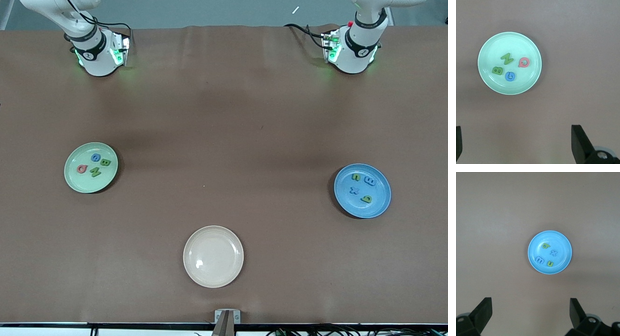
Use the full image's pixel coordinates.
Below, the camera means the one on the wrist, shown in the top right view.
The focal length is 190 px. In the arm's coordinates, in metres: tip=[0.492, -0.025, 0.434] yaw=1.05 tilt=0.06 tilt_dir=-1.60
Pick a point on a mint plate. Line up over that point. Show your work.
Mint plate: at (513, 44)
Where the gripper would land: (531, 60)
Offset right in the picture ≈ -0.056 m
Offset up in the picture ≈ 0.051 m
Picture right, in the arm's axes = (cos(yaw), sin(yaw)) = (cos(1.05), sin(1.05)) = (0.498, 0.867)
Picture up, in the arm's axes = (-sin(yaw), cos(yaw)) = (-0.867, 0.498)
Move = offset right × picture right + offset up × picture up = -0.056 × (0.498, 0.867) + 0.051 × (-0.867, 0.498) = (-0.072, -0.023) m
New position = tip + move = (0.492, -0.025) + (-0.072, -0.023) = (0.420, -0.048) m
Length of the move = √((-0.072)² + (-0.023)²) = 0.076 m
Lined up before moving (within 0.02 m)? 0.076 ≥ 0.02, so no
